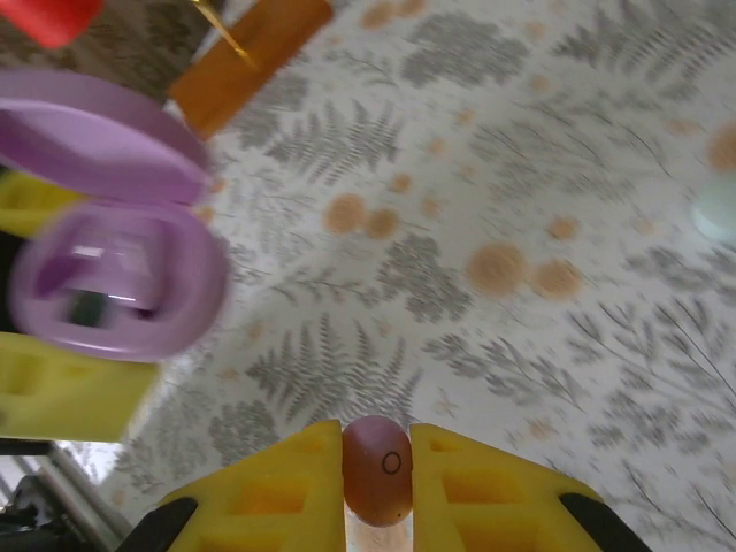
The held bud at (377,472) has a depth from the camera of 86 mm.
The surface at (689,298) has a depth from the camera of 265 mm.
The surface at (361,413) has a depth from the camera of 329 mm.
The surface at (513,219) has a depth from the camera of 331 mm.
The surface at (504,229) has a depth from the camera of 331 mm.
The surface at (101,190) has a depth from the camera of 112 mm.
